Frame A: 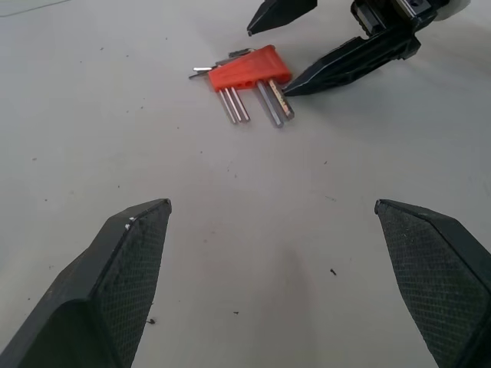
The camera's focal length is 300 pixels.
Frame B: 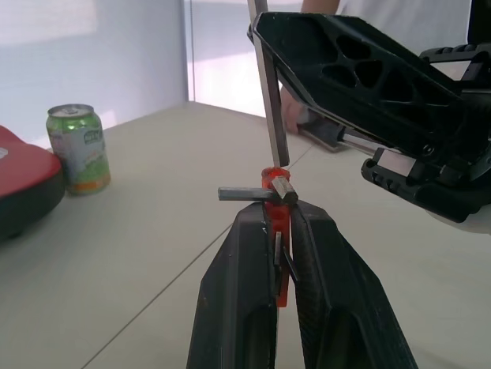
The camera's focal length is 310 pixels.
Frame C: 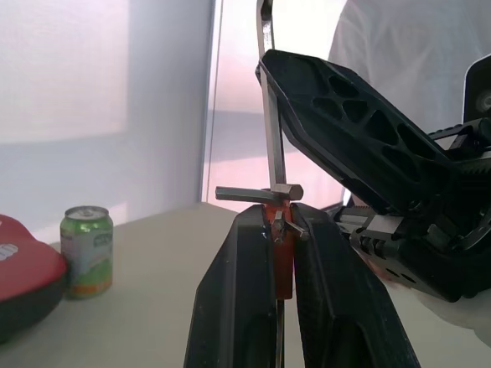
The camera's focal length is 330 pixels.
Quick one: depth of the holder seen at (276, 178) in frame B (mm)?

93 millimetres

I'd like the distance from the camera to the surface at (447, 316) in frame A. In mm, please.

67 millimetres

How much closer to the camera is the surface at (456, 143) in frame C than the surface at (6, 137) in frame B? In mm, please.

317 millimetres

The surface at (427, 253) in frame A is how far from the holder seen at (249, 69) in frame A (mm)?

167 millimetres

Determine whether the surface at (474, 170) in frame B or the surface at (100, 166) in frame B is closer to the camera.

the surface at (474, 170) in frame B

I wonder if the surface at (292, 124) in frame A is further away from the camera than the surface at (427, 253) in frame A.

yes

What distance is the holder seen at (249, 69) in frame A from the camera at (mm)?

205 millimetres

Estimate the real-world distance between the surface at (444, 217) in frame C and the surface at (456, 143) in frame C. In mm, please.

26 millimetres

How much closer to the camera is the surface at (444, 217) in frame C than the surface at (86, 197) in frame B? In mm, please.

346 millimetres

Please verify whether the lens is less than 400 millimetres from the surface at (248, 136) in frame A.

yes

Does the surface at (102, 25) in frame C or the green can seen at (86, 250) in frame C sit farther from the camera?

the surface at (102, 25) in frame C

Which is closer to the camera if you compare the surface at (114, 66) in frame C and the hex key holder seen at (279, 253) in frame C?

the hex key holder seen at (279, 253) in frame C

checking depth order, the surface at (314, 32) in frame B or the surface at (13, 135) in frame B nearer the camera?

the surface at (314, 32) in frame B

